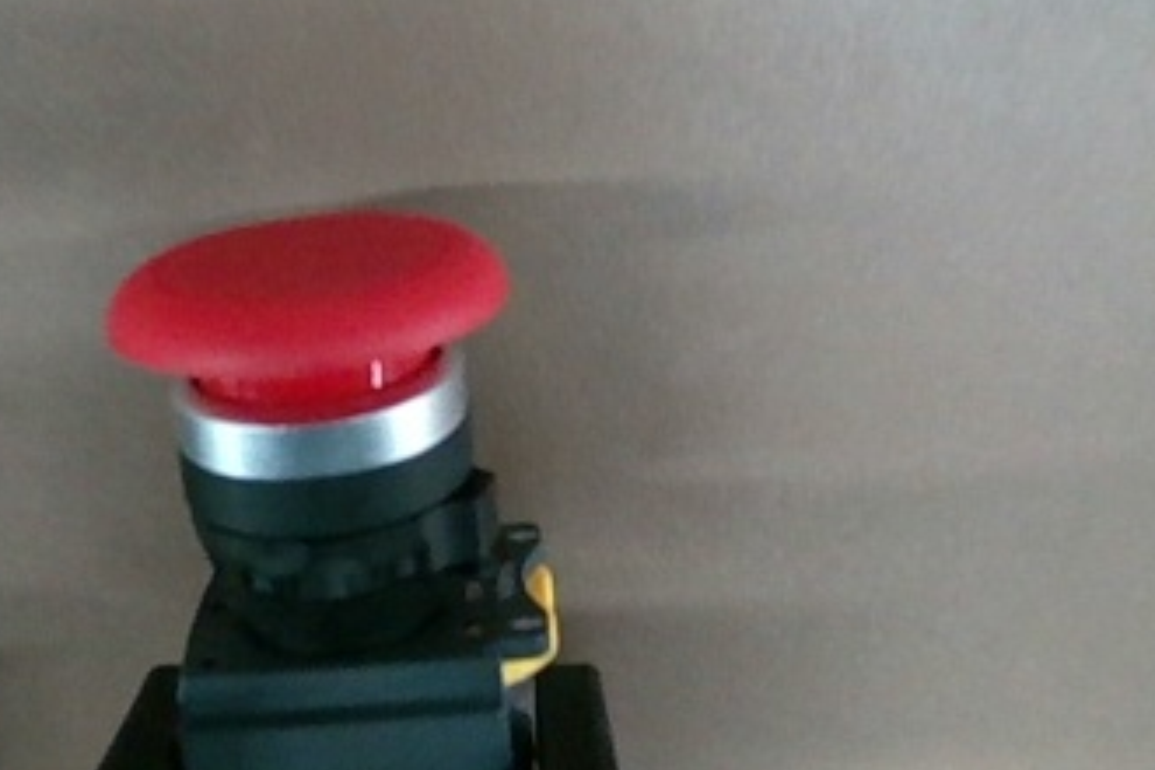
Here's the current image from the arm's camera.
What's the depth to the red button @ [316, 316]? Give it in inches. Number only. 5.1
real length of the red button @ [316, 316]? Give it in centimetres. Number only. 4.0
